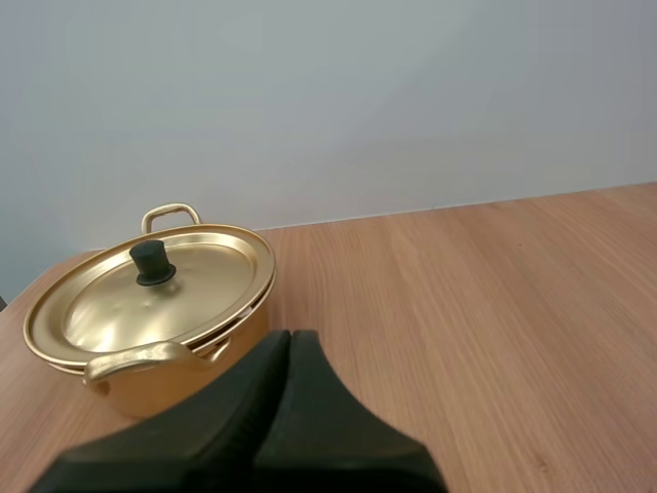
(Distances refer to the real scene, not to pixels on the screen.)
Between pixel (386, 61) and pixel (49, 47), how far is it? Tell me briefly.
33.3 cm or so.
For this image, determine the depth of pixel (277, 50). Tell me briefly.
Its depth is about 40.0 cm.
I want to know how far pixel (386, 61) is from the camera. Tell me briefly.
Close to 41.1 cm.
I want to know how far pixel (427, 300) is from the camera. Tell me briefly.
Its depth is about 35.1 cm.
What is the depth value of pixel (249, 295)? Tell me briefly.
That's 26.0 cm.
